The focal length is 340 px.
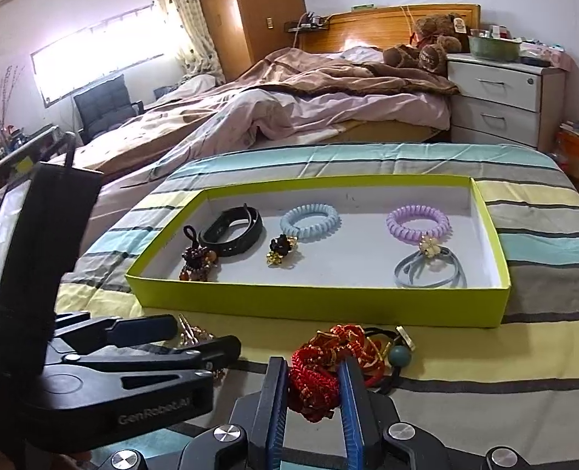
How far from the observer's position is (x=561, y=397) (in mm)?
122

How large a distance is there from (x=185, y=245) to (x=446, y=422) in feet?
0.916

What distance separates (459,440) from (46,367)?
18.7cm

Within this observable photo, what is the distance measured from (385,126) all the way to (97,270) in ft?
3.326

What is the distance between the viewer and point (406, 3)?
154.7 centimetres

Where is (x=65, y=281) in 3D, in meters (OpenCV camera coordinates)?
(-0.263, 0.044, 0.329)

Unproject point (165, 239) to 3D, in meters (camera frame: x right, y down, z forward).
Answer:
(-0.117, 0.001, 0.304)

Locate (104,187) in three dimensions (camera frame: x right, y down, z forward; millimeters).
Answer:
(-454, -130, 742)

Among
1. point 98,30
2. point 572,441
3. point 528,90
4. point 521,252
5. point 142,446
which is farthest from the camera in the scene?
point 98,30

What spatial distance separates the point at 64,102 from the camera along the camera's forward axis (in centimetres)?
219.7

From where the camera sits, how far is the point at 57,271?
9.3 centimetres

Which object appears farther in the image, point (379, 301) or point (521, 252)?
point (521, 252)

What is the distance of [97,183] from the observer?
0.104 metres

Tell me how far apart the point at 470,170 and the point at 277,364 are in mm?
347

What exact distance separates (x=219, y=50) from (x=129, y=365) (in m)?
2.990

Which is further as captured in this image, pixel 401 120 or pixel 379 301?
pixel 401 120

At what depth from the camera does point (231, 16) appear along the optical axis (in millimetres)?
2152

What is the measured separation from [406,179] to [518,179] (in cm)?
15.5

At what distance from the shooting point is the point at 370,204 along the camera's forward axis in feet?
1.033

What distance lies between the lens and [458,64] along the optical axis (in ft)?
3.472

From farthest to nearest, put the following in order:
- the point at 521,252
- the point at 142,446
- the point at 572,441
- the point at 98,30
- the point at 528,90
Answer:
the point at 98,30 → the point at 528,90 → the point at 521,252 → the point at 142,446 → the point at 572,441

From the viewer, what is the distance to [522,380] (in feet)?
0.459

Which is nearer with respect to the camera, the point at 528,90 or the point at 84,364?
the point at 84,364
